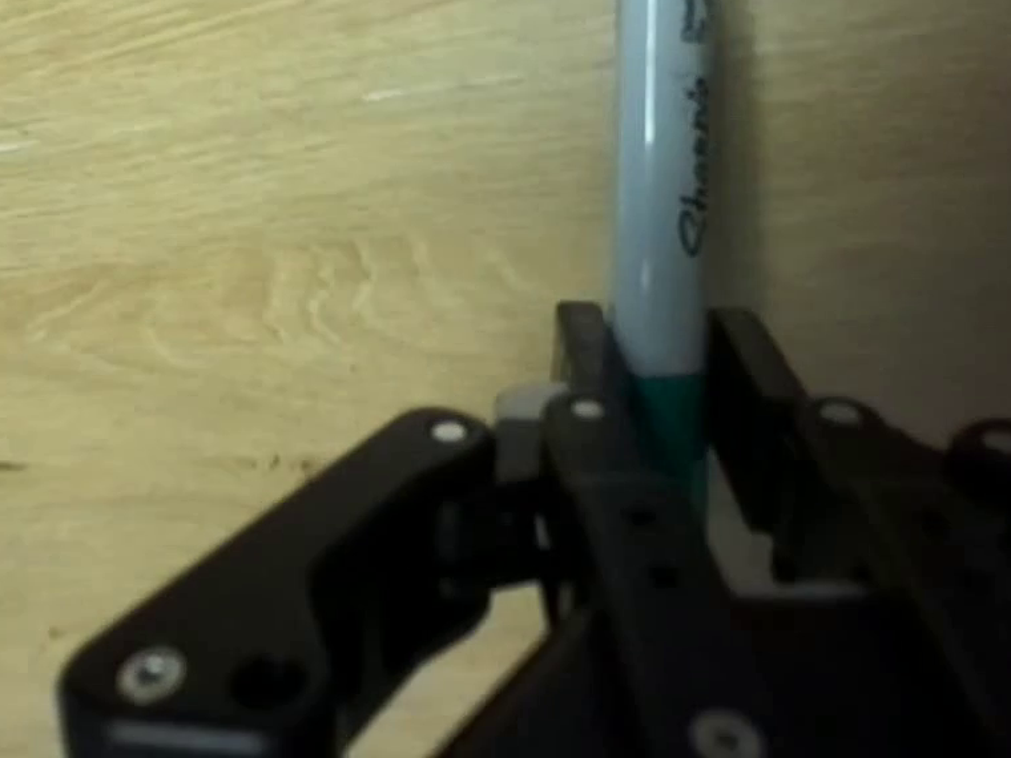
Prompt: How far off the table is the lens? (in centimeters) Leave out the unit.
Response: 24.2

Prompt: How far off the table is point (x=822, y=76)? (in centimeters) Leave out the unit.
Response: 0.0

